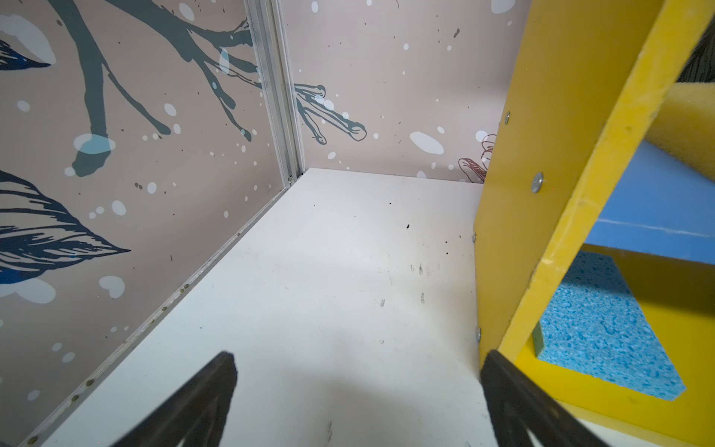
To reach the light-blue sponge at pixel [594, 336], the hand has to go right.
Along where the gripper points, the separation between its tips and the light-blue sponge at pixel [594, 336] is 64 mm.
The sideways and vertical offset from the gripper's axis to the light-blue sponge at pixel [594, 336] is 174 mm right and 66 mm down.
